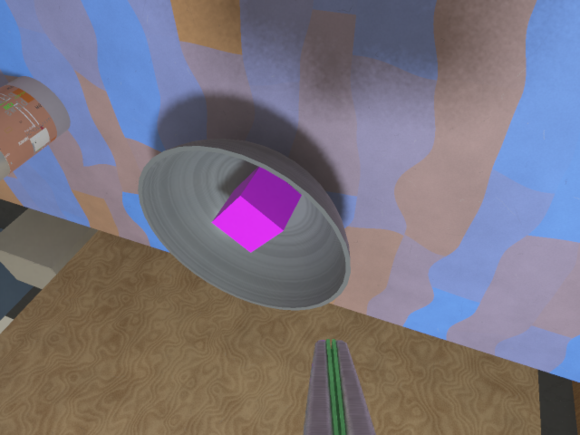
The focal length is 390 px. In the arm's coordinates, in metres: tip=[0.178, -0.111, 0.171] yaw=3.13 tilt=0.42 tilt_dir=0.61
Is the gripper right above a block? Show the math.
Block: pixel (257, 209)
Going straight down, the gripper lands at: (401, 126)
Error right in the picture: about -0.071 m
Error up in the picture: about -0.055 m
Picture right, in the arm's axes = (cos(yaw), sin(yaw)) = (cos(3.13), sin(3.13)) = (-1.000, 0.012)
Picture up, in the arm's axes = (-sin(yaw), cos(yaw)) = (-0.012, -1.000)
Move = error right * picture right + error up * picture up = -0.071 * (-1.000, 0.012) + (-0.055) * (-0.012, -1.000) = (0.072, 0.054) m
Target = tip + move = (0.178, -0.111) + (0.072, 0.054) = (0.250, -0.057) m
Distance to move = sqrt(0.072^2 + 0.054^2) = 0.090 m
Lined up (within 0.02 m)? 0.090 >= 0.02, so no
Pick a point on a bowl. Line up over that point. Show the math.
Bowl: pixel (209, 253)
Going straight down, the gripper lands at: (401, 126)
Error right in the picture: about -0.120 m
Error up in the picture: about -0.132 m
Picture right, in the arm's axes = (cos(yaw), sin(yaw)) = (cos(3.13), sin(3.13)) = (-1.000, 0.012)
Picture up, in the arm's axes = (-sin(yaw), cos(yaw)) = (-0.012, -1.000)
Move = error right * picture right + error up * picture up = -0.120 * (-1.000, 0.012) + (-0.132) * (-0.012, -1.000) = (0.122, 0.131) m
Target = tip + move = (0.178, -0.111) + (0.122, 0.131) = (0.300, 0.020) m
Distance to move = sqrt(0.122^2 + 0.131^2) = 0.179 m
Lined up already (within 0.02 m)? 0.179 >= 0.02, so no
